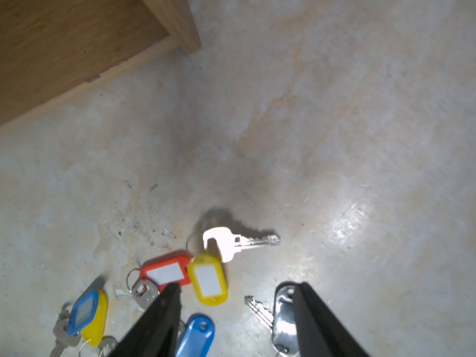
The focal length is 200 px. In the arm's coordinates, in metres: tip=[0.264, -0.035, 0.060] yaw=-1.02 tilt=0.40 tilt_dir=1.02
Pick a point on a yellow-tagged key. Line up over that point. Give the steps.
Yellow-tagged key: at (204, 267)
Spot straight below the gripper: (243, 245)
Error right in the picture ~ -0.024 m
Error up in the picture ~ -0.010 m
Picture right, in the arm's axes = (cos(yaw), sin(yaw)) = (cos(-1.02), sin(-1.02)) = (0.523, -0.852)
Picture up, in the arm's axes = (-sin(yaw), cos(yaw)) = (0.852, 0.523)
Move = error right * picture right + error up * picture up = -0.024 * (0.523, -0.852) + (-0.010) * (0.852, 0.523) = (-0.021, 0.015) m
Target = tip + move = (0.264, -0.035) + (-0.021, 0.015) = (0.243, -0.020) m
Distance to move = sqrt((-0.021)**2 + 0.015**2) = 0.026 m
Lined up to begin with (within 0.02 m)? 0.026 >= 0.02, so no
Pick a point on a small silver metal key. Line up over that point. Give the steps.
Small silver metal key: at (231, 242)
Spot straight below the gripper: (243, 245)
Error right in the picture ~ -0.009 m
Error up in the picture ~ 0.002 m
Picture right, in the arm's axes = (cos(yaw), sin(yaw)) = (cos(-1.02), sin(-1.02)) = (0.523, -0.852)
Picture up, in the arm's axes = (-sin(yaw), cos(yaw)) = (0.852, 0.523)
Move = error right * picture right + error up * picture up = -0.009 * (0.523, -0.852) + 0.002 * (0.852, 0.523) = (-0.003, 0.009) m
Target = tip + move = (0.264, -0.035) + (-0.003, 0.009) = (0.261, -0.026) m
Distance to move = sqrt((-0.003)**2 + 0.009**2) = 0.009 m
Lined up to begin with (within 0.02 m)? 0.009 < 0.02, so yes
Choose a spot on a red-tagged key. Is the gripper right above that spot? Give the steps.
Red-tagged key: at (166, 270)
Spot straight below the gripper: (243, 245)
Error right in the picture ~ -0.060 m
Error up in the picture ~ -0.023 m
Picture right, in the arm's axes = (cos(yaw), sin(yaw)) = (cos(-1.02), sin(-1.02)) = (0.523, -0.852)
Picture up, in the arm's axes = (-sin(yaw), cos(yaw)) = (0.852, 0.523)
Move = error right * picture right + error up * picture up = -0.060 * (0.523, -0.852) + (-0.023) * (0.852, 0.523) = (-0.051, 0.039) m
Target = tip + move = (0.264, -0.035) + (-0.051, 0.039) = (0.213, 0.004) m
Distance to move = sqrt((-0.051)**2 + 0.039**2) = 0.064 m
Lined up (within 0.02 m)? 0.064 >= 0.02, so no
